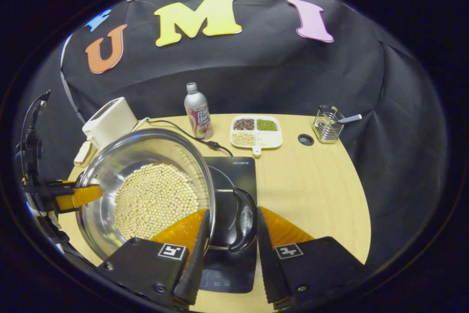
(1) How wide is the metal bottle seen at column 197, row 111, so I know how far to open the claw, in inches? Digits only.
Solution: 2.5
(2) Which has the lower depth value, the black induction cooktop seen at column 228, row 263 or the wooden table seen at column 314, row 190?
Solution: black induction cooktop
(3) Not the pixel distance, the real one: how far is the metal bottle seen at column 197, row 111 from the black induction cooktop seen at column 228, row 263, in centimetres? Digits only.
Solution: 39.6
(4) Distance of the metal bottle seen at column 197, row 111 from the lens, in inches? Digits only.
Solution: 14.9
